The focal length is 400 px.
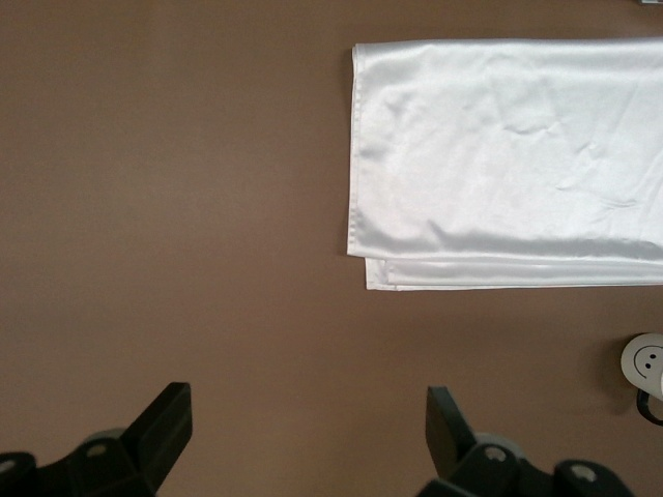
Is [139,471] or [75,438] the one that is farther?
[75,438]

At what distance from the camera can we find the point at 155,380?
2.028 ft

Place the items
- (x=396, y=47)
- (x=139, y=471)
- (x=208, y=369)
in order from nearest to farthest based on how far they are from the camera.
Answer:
(x=139, y=471)
(x=396, y=47)
(x=208, y=369)

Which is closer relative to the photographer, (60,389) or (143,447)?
(143,447)

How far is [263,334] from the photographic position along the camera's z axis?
0.61 meters

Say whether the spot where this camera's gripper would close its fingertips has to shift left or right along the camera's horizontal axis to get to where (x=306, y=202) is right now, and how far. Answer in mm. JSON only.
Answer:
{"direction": "left", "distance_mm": 32}

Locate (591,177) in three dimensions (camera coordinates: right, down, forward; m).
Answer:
(0.379, -0.111, 0.589)

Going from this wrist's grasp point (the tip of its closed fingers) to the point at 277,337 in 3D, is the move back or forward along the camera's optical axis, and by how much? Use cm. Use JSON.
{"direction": "forward", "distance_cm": 44.9}

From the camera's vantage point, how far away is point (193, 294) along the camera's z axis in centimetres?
60.9

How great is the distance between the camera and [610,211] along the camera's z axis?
590 mm

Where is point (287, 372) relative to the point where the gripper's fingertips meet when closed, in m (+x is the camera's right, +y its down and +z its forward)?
(-0.062, 0.121, 0.452)

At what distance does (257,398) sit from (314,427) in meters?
0.10

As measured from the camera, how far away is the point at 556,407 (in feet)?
2.02

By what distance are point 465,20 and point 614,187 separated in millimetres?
330

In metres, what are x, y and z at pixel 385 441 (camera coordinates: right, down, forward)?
(0.080, 0.294, 0.622)

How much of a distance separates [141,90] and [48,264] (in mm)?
300

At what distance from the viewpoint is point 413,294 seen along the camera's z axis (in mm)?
607

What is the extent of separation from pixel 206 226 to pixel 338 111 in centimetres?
26.0

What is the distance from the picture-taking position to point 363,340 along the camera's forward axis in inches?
24.10

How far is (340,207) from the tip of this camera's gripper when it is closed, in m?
0.45

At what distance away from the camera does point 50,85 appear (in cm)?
59.0

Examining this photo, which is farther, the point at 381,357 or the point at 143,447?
the point at 381,357

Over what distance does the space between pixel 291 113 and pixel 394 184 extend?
7.26 inches

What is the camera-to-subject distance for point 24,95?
0.59m

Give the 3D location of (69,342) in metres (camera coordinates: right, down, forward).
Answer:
(-0.409, 0.138, 0.615)

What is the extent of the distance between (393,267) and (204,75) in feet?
1.30

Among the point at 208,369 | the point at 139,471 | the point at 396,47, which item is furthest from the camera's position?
the point at 208,369
